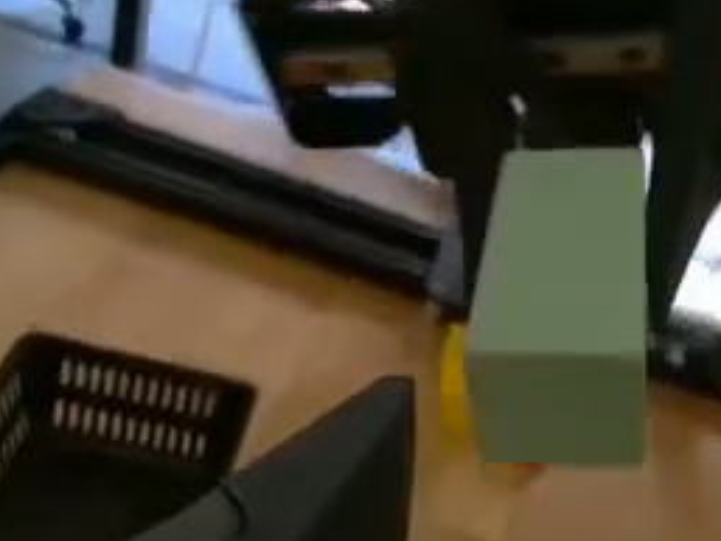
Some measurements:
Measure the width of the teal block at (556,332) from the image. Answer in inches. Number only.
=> 1.0
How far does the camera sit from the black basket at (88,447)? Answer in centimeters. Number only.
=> 45.2
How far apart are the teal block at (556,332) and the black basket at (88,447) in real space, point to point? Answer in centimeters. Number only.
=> 39.2
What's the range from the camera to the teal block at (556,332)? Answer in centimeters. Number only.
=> 13.4
